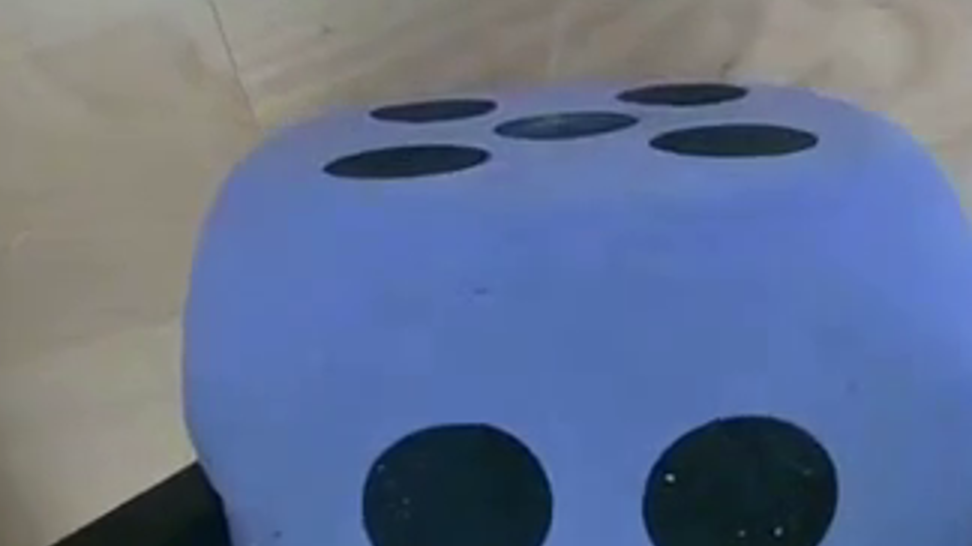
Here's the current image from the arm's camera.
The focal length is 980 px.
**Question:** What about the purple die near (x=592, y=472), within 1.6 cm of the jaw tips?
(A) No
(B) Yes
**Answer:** A

